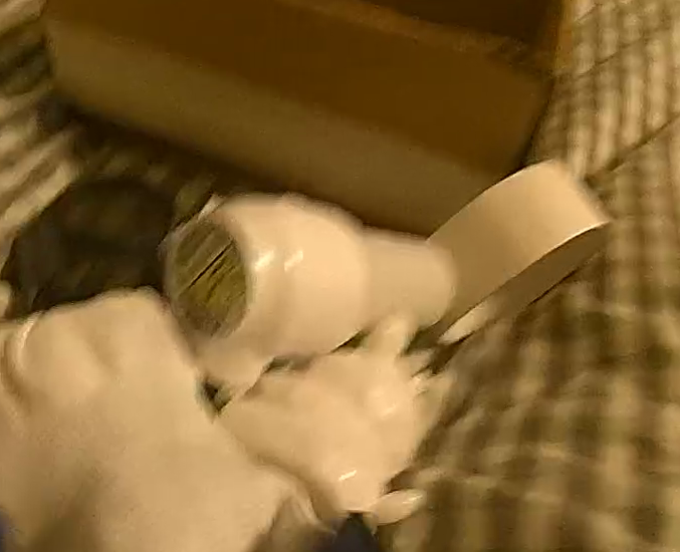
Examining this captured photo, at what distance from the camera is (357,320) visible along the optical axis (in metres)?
0.172

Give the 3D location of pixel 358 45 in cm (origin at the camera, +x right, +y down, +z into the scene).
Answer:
(1.0, -8.1, 21.1)

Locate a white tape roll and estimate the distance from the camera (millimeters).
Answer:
(521,245), 211 millimeters

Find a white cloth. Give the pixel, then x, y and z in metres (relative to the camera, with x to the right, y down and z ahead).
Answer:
(119,465), at (-0.044, 0.039, 0.116)

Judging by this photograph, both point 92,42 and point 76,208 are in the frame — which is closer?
point 76,208

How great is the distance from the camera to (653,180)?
28.6cm

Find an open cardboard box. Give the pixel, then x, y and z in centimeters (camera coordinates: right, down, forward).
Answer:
(301,14), at (-0.9, -9.3, 20.8)

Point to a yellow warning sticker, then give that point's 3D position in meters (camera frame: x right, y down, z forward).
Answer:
(215, 287), at (-0.031, 0.003, 0.152)

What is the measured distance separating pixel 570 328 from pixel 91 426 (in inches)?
7.06

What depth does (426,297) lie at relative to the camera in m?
0.205

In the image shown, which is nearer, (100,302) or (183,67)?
(100,302)

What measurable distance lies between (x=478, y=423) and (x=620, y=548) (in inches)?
3.32

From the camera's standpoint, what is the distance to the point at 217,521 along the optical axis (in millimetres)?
119

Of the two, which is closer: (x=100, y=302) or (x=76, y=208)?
(x=100, y=302)

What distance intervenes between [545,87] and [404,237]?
9.4 cm

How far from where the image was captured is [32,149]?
0.253 meters

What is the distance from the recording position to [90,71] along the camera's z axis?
0.258 meters

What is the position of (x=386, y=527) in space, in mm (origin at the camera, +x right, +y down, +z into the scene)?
(15, 66, 157)

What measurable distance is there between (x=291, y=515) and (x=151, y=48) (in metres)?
0.195

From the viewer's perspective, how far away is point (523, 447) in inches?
6.90

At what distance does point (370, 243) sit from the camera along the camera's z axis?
0.587 ft
